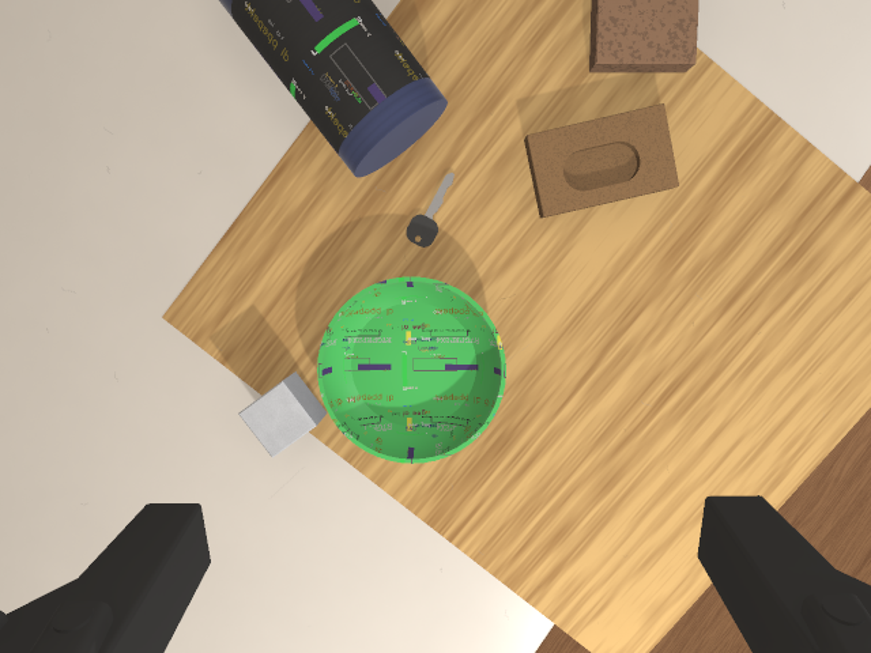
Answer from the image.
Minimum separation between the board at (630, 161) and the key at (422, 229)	0.05 meters
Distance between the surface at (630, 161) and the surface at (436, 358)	0.18 meters
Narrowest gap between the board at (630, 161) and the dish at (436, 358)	0.07 meters
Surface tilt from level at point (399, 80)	29°
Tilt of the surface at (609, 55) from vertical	89°
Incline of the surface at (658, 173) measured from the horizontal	0°
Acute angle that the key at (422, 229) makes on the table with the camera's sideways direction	61°
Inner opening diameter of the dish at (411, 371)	0.11 meters
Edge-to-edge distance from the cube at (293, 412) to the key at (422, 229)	0.12 meters
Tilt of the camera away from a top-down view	6°
